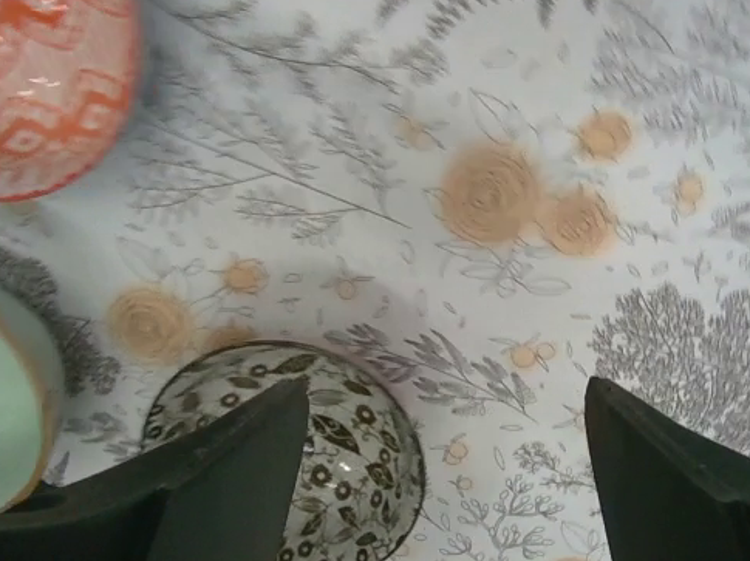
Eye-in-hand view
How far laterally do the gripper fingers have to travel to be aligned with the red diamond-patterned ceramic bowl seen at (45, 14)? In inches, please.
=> 6.3 inches to the left
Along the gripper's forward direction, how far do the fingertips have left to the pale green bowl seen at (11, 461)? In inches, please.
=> 1.6 inches
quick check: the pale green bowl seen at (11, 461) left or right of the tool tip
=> left
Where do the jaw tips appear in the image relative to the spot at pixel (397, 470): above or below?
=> above
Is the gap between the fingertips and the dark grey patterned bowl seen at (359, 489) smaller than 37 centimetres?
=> yes
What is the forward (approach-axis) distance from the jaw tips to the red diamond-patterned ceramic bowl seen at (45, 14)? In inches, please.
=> 6.4 inches
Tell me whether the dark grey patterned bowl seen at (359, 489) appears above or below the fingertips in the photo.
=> below
